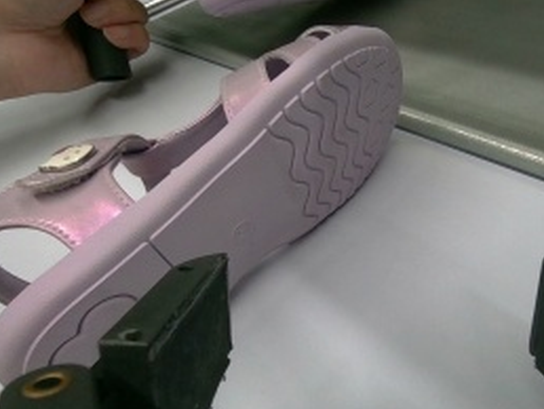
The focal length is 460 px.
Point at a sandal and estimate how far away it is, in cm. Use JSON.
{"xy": [251, 173], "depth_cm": 14.5}
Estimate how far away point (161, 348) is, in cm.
6.6
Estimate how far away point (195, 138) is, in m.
0.183
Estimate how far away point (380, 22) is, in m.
0.319
